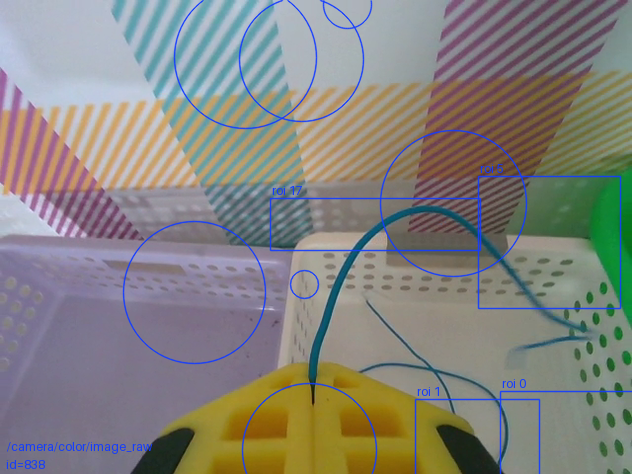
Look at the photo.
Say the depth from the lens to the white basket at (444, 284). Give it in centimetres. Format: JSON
{"estimate_cm": 30.2}
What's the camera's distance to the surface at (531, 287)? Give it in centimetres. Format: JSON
{"estimate_cm": 28.9}
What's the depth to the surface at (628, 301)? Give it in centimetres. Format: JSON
{"estimate_cm": 21.6}
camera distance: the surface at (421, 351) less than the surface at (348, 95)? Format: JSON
{"estimate": false}
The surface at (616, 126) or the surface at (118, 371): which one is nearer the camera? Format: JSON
{"estimate": "surface at (616, 126)"}
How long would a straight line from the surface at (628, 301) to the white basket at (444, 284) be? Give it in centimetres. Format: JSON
{"estimate_cm": 11.3}
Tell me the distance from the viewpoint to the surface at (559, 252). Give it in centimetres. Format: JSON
{"estimate_cm": 25.3}
